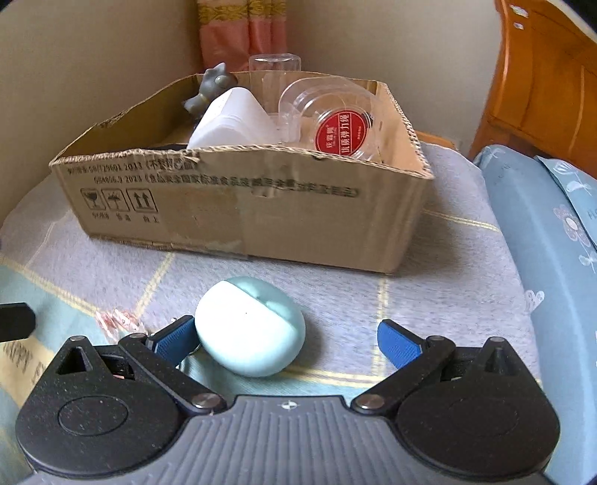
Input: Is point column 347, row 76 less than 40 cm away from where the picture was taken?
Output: no
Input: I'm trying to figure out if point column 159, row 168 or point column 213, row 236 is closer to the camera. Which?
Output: point column 159, row 168
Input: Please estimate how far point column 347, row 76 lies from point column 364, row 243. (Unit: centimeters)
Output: about 93.3 cm
